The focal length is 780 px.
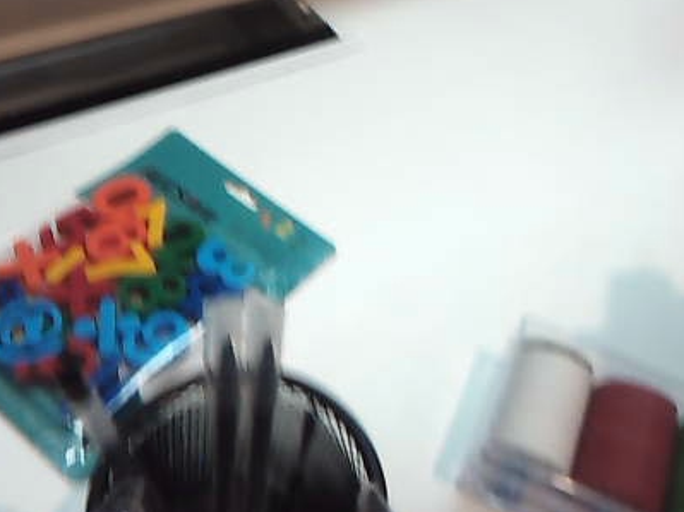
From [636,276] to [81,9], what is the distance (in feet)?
1.28

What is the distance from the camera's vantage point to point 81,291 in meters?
0.37

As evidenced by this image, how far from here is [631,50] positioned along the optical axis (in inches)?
23.23

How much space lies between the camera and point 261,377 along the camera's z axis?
0.26m

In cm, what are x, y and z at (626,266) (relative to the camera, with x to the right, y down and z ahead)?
(16.4, 0.6, 45.5)

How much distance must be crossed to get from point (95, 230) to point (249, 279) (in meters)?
0.08

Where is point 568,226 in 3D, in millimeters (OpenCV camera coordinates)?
(135, -18, 467)

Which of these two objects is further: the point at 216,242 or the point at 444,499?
the point at 216,242

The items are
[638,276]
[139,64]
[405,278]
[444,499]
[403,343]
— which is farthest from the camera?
[139,64]

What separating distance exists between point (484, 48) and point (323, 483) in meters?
0.39

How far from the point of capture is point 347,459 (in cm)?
26.3

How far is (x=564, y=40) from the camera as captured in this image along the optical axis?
0.58m

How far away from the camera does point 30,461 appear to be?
0.33 meters

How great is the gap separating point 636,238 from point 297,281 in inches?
8.25

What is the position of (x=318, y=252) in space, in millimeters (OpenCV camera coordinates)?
(-13, -2, 423)

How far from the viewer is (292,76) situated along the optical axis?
1.675 feet

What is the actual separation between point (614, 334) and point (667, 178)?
14.0 centimetres

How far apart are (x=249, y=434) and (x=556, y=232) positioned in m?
0.27

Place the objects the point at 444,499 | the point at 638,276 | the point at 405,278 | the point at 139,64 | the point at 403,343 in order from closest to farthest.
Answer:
1. the point at 444,499
2. the point at 403,343
3. the point at 405,278
4. the point at 638,276
5. the point at 139,64

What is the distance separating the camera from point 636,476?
0.33 meters

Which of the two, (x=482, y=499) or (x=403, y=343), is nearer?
(x=482, y=499)

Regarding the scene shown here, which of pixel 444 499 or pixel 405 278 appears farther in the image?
pixel 405 278

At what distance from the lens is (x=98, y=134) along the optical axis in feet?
1.48
